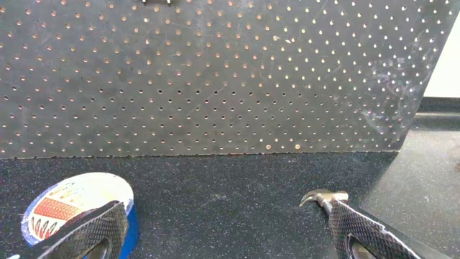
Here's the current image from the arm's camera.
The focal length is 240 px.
### In this image, is the pegboard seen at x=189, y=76 less than 20 centimeters from the tips of the fingers?
No.

### Horizontal alignment with the tape roll requires moving which way, left or right?
The tape roll? left.

### Could you estimate how far the tape roll is from the camera?
Looks like 25.6 centimeters.

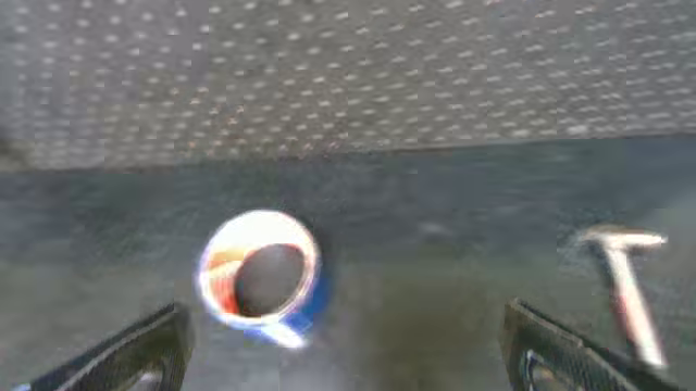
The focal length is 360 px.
### In this image, is the pegboard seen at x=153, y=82 less than 72 centimeters from the tips of the fingers?
Yes.

### Horizontal alignment with the tape roll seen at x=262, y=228 requires moving which way, left or right?
The tape roll? left.

### Could you estimate how far the hammer is from the camera?
Looks like 27.3 centimeters.

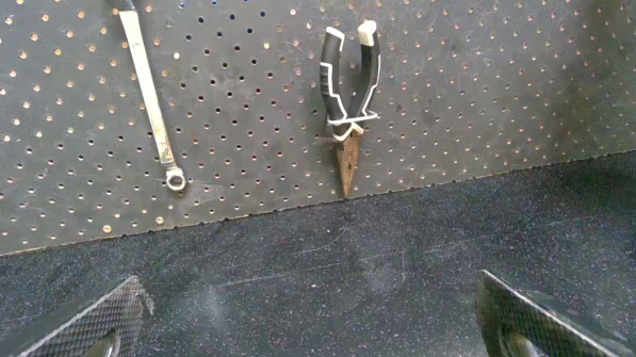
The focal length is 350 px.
### In this image, is the perforated pegboard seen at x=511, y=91 less than 20 centimeters from the tips of the fingers?
No.

